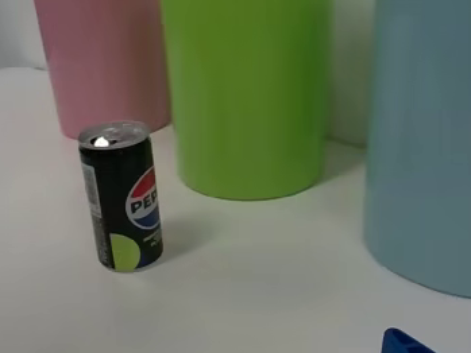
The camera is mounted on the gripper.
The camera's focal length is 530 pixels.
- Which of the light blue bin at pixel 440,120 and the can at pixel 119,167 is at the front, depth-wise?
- The light blue bin.
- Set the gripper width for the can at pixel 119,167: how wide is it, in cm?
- 5.1 centimetres.
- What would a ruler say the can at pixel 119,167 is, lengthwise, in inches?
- 4.4 inches.
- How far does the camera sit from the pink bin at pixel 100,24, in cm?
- 60.0 centimetres.
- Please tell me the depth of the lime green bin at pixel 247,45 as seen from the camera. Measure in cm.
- 42.7 centimetres.
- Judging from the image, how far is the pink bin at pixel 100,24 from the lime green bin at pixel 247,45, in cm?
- 23.8 centimetres.
